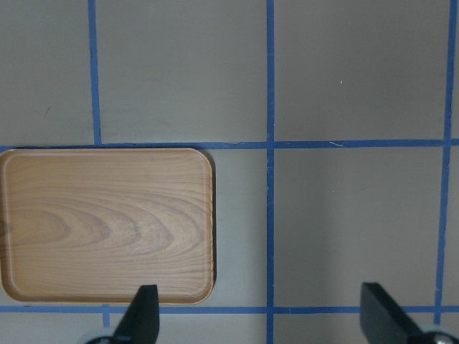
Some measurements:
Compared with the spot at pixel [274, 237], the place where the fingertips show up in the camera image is lower.
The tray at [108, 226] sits 373 millimeters from the gripper's fingertips.
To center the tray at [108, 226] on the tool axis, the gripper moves 192 millimeters left and 55 millimeters down.
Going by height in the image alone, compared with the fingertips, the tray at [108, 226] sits higher.
